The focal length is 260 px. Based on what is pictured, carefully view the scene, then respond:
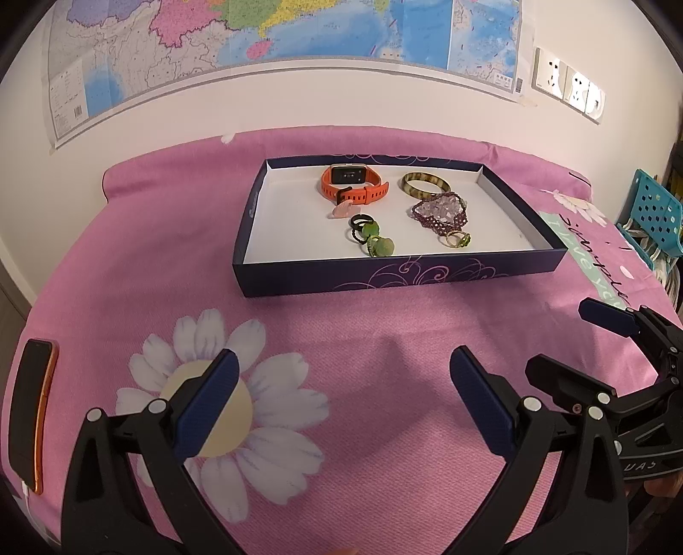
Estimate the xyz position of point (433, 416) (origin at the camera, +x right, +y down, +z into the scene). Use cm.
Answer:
(5.0, 7.9, 12.6)

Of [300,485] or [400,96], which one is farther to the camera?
[400,96]

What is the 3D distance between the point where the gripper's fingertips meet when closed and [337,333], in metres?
0.034

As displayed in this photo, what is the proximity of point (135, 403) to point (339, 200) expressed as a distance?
24.8 centimetres

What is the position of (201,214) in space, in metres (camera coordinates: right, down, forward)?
(-0.158, -0.068, 0.256)

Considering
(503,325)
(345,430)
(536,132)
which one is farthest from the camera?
(536,132)

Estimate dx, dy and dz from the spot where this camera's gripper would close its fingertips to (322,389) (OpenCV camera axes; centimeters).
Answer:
(-1.2, 2.9, 0.7)

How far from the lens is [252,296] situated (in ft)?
0.587

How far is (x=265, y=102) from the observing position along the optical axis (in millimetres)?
315

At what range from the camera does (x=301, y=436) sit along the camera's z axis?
11.8 cm

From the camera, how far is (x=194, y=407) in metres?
0.067

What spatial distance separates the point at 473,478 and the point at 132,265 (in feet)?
1.041

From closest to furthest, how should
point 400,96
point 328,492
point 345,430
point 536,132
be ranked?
point 328,492 → point 345,430 → point 400,96 → point 536,132

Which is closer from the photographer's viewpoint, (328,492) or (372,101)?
(328,492)

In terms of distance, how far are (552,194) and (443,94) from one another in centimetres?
27.1

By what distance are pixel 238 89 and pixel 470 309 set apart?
0.406 meters

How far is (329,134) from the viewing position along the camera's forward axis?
0.347 metres

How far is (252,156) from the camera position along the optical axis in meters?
0.349

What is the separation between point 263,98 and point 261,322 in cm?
33.2

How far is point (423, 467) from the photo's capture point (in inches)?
4.16

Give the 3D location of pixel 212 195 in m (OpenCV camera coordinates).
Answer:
(-0.163, -0.100, 0.287)

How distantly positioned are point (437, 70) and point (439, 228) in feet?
0.908

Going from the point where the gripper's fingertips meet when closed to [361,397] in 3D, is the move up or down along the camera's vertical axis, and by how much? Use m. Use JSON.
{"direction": "down", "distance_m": 0.033}

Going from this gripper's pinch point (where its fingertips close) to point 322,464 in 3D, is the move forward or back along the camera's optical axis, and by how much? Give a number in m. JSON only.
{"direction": "back", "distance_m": 0.023}

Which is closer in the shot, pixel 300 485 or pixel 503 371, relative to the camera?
pixel 300 485

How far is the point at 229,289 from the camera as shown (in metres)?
0.184

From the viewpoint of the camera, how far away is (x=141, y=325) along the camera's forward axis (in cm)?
15.4
